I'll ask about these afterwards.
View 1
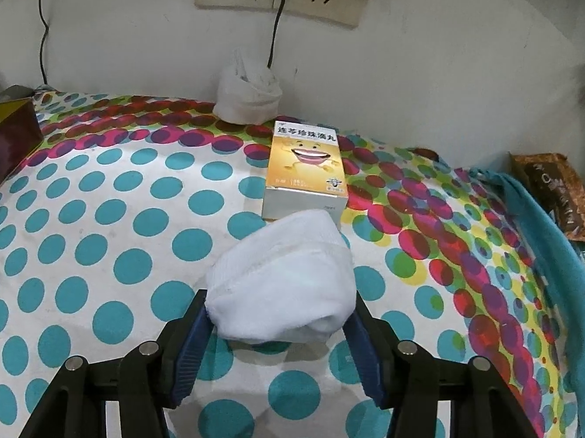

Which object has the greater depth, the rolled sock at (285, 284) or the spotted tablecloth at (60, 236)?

The spotted tablecloth

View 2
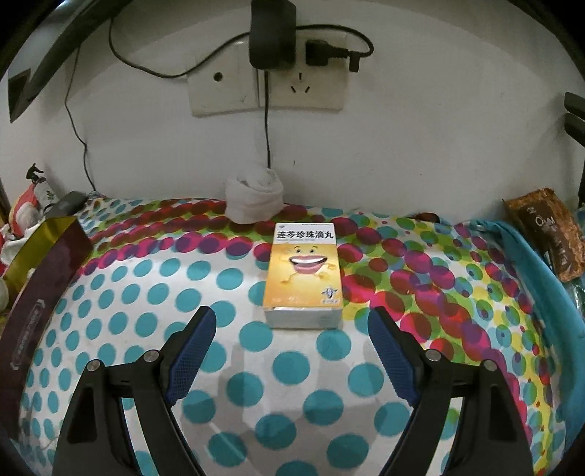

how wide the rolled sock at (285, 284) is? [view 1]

6.0 centimetres

